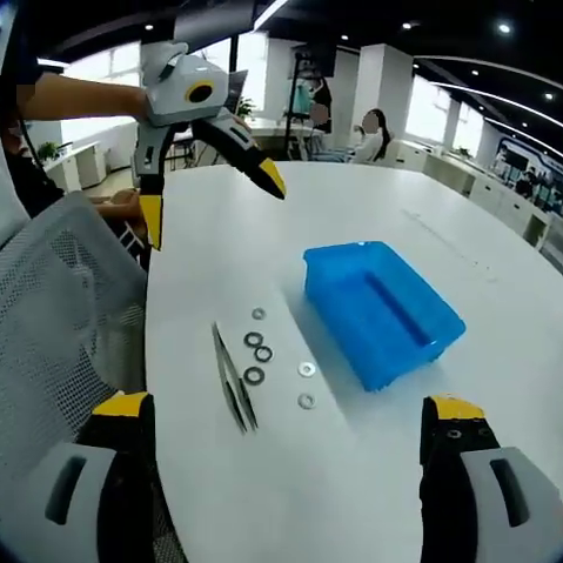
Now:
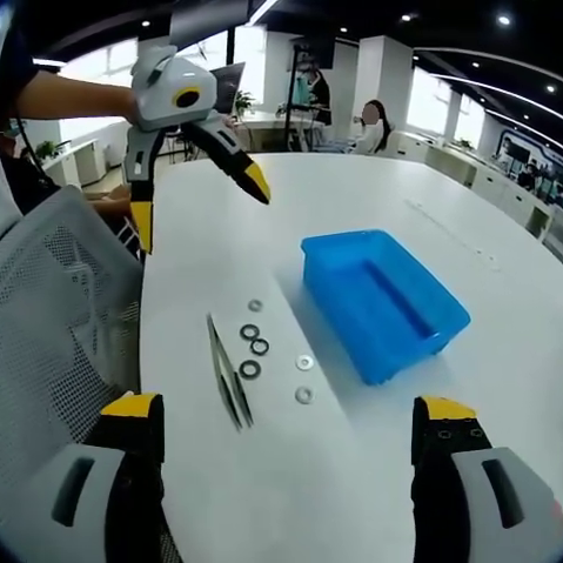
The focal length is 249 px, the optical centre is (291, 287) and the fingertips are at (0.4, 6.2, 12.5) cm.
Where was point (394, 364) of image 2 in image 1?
[392, 371]
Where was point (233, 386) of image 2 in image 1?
[239, 392]
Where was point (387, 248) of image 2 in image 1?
[386, 259]
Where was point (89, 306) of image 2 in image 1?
[90, 309]
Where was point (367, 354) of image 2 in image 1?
[367, 361]
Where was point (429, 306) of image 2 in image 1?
[426, 315]
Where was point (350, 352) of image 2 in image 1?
[351, 359]
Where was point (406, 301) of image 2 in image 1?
[404, 311]
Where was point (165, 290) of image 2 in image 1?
[169, 298]
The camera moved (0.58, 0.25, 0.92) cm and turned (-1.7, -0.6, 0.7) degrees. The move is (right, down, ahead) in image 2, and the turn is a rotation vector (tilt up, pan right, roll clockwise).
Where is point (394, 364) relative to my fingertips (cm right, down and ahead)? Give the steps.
Match in image 1: (392, 371)
Lens distortion: too large to triangulate
Estimated depth ≈ 16.6 cm
Right of the camera ≈ 7.5 cm
Down from the camera ≈ 5.7 cm
From the fingertips = (right, down, depth) - fingertips = (7.5, 5.7, 16.6) - (0.4, 6.2, 12.5) = (7.1, -0.5, 4.1) cm
Would the fingertips close on that exact spot? no
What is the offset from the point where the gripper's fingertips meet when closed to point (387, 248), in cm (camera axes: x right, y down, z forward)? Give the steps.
Match in image 1: (386, 259)
Lens distortion: small
Without the rotation = (386, 259) rotated by (1.7, 0.6, -0.7) degrees = (389, 250)
Disparity in x = 389 - 387 = 2 px, too small to triangulate
Estimated depth ≈ 30.1 cm
Right of the camera ≈ 12.3 cm
Down from the camera ≈ -5.0 cm
From the fingertips = (right, down, depth) - fingertips = (12.3, -5.0, 30.1) - (0.4, 6.2, 12.5) = (11.9, -11.2, 17.6) cm
Would the fingertips close on that exact spot? no
